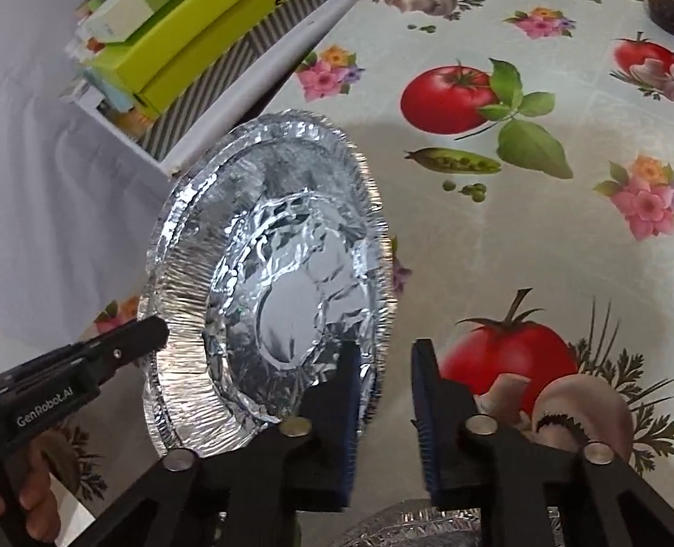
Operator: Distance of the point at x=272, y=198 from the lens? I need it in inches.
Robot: Roughly 7.9in
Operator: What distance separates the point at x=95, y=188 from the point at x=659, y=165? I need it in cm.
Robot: Roughly 113.1cm
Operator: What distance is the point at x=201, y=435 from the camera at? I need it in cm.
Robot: Roughly 18.7cm
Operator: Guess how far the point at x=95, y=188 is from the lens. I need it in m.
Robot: Roughly 0.879m
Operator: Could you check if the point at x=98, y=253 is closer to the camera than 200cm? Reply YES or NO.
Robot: YES
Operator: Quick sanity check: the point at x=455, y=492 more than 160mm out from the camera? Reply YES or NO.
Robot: NO
